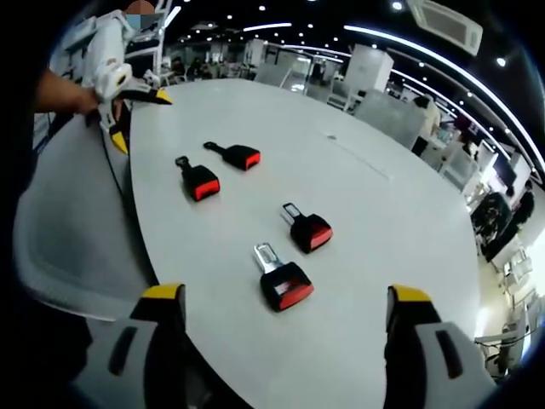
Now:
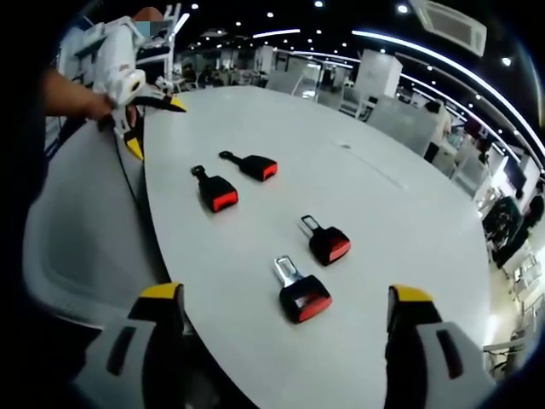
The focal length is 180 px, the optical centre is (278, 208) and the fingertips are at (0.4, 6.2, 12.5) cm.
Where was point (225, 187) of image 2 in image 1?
[207, 176]
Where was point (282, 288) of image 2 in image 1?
[262, 275]
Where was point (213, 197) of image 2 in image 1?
[195, 186]
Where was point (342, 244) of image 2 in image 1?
[324, 231]
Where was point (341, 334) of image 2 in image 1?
[325, 323]
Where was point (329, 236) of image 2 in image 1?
[311, 223]
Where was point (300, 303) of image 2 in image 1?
[280, 290]
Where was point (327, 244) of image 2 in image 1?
[308, 232]
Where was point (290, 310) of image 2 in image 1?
[271, 297]
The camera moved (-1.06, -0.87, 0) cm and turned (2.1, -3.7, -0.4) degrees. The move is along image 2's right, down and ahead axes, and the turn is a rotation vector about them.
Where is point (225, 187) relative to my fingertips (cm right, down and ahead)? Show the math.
In image 1: (207, 176)
Lens distortion: small
Without the rotation = (207, 176) rotated by (-2.1, 3.7, 0.4) degrees = (221, 183)
Disparity in x = 221 - 225 = -4 px, too small to triangulate
Estimated depth ≈ 28.9 cm
Right of the camera ≈ -8.8 cm
Down from the camera ≈ -3.5 cm
From the fingertips = (right, down, depth) - fingertips = (-8.8, -3.5, 28.9) - (0.4, 6.2, 12.5) = (-9.2, -9.7, 16.4) cm
Would the fingertips close on that exact spot? no
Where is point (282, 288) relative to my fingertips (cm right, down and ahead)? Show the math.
In image 1: (262, 275)
Lens distortion: small
Without the rotation = (262, 275) rotated by (-2.1, 3.7, 0.4) degrees = (273, 282)
Disparity in x = 273 - 282 = -9 px, too small to triangulate
Estimated depth ≈ 19.7 cm
Right of the camera ≈ 0.4 cm
Down from the camera ≈ 9.3 cm
From the fingertips = (right, down, depth) - fingertips = (0.4, 9.3, 19.7) - (0.4, 6.2, 12.5) = (0.0, 3.1, 7.2) cm
Would the fingertips close on that exact spot? no
